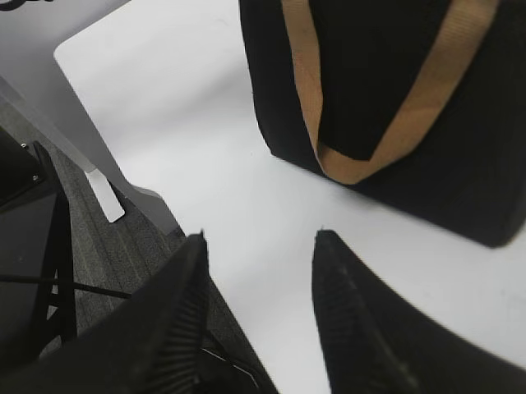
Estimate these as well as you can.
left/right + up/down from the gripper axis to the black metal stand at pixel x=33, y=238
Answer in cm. 23.9 left, then 16.2 down
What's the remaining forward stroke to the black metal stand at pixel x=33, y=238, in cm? 27.9
